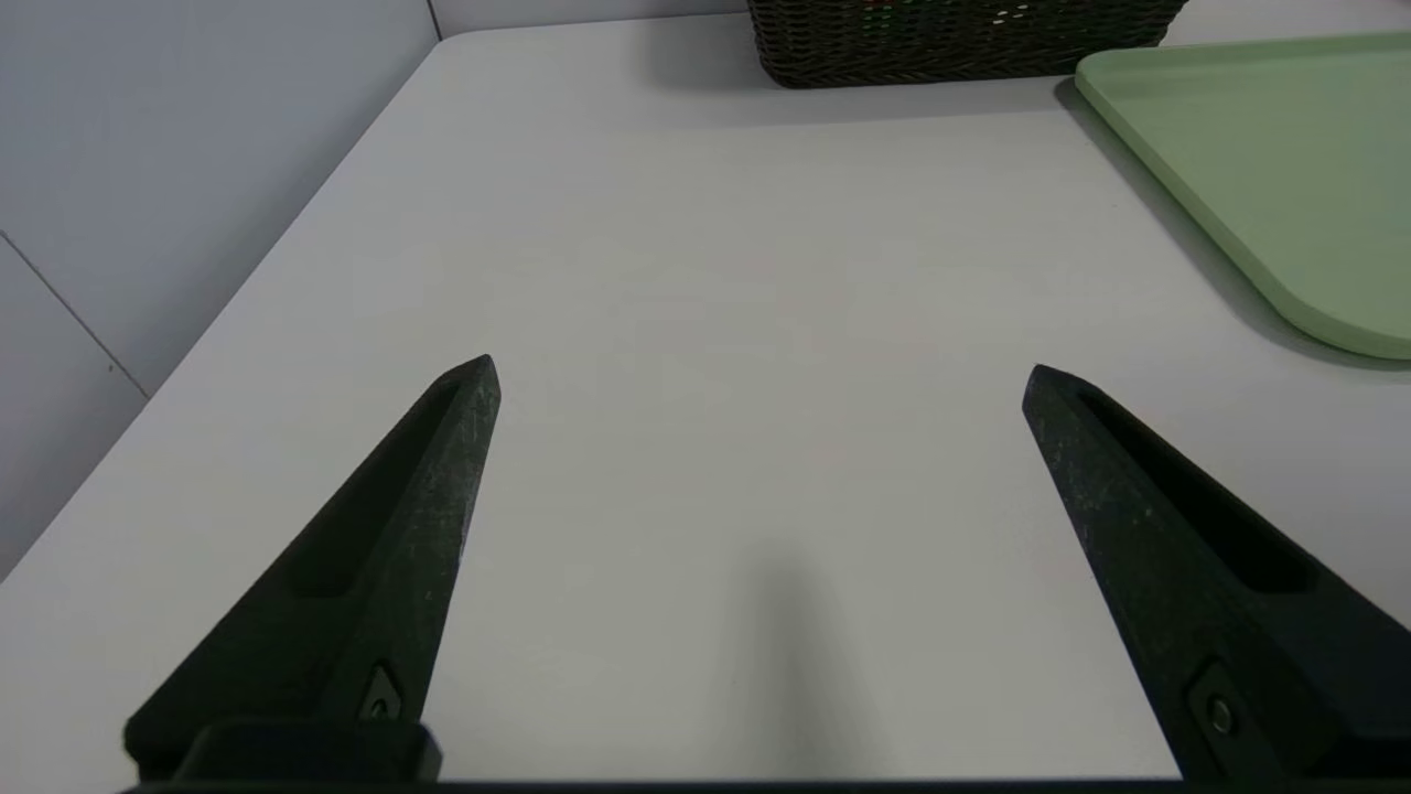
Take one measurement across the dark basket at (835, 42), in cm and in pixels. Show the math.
Actual span ~ 23.2 cm
Edges: (756, 44), (1154, 44)
Span in the image = 1154 - 756 = 398 px
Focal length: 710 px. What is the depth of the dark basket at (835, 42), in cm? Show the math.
Distance from the camera = focal length * actual span / span in the image = 710 * 23.2 / 398 = 41.4 cm
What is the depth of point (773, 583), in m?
0.197
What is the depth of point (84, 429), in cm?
26.3
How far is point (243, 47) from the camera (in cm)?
35.3
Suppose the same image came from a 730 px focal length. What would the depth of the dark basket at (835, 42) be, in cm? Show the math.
Distance from the camera = focal length * actual span / span in the image = 730 * 23.2 / 398 = 42.6 cm
